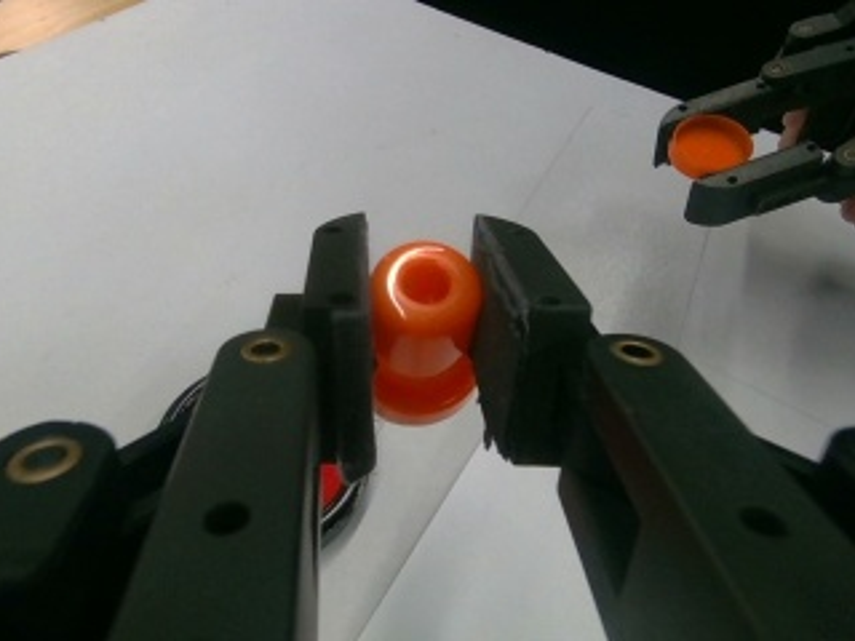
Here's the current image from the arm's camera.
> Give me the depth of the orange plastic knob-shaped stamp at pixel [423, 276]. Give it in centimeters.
~9.6 centimetres
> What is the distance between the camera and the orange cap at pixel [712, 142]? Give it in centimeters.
~21.0 centimetres
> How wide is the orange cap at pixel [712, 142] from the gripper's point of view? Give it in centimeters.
~2.8 centimetres
